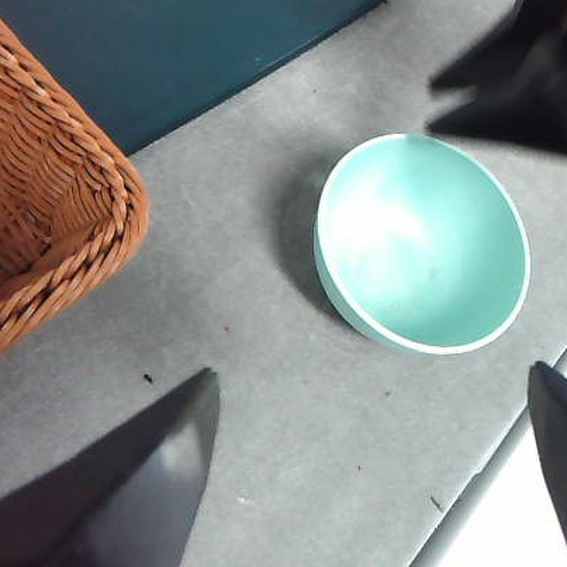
If the wicker basket @ (33,204) stays put, which way does the mint-teal bowl @ (419,232) go to reach it, right or left?
left
Would the gripper's fingertips stop short of the mint-teal bowl @ (419,232) on a forward move of 40 cm? Return a boolean.
false
